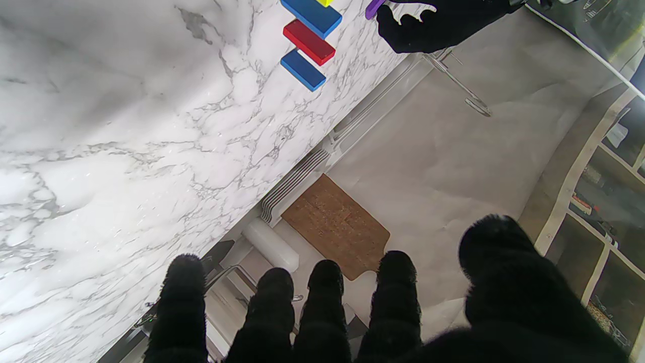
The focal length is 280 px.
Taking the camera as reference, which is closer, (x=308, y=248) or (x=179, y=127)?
(x=179, y=127)

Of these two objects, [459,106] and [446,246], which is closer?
[446,246]

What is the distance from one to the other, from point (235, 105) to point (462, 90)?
0.826 meters

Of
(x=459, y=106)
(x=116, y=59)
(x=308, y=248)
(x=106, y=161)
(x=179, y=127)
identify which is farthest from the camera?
(x=459, y=106)

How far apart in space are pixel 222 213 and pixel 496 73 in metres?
0.925

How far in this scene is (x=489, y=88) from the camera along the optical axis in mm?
856

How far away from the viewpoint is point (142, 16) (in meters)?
0.129

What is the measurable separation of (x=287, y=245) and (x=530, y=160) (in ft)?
2.459

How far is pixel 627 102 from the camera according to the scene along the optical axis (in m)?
0.783

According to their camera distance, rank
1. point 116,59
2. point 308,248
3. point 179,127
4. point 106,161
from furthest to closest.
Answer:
point 308,248 → point 179,127 → point 106,161 → point 116,59

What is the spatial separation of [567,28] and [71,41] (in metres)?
1.261

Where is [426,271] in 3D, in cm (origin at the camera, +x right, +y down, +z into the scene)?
(29.1, 23.2, 73.0)

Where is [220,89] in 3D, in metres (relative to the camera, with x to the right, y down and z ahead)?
(-0.077, -0.076, 0.219)

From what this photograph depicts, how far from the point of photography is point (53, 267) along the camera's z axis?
0.691ft

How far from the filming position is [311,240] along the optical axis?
743mm

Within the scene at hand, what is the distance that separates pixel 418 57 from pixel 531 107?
38.7 cm

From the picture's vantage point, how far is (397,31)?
0.361 metres

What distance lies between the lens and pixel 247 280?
71.7 cm

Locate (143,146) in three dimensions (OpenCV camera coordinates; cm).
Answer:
(-12.3, -2.7, 19.5)

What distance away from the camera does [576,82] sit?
866 millimetres

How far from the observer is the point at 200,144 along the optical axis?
0.257 m

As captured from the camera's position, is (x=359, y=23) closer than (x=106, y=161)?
No
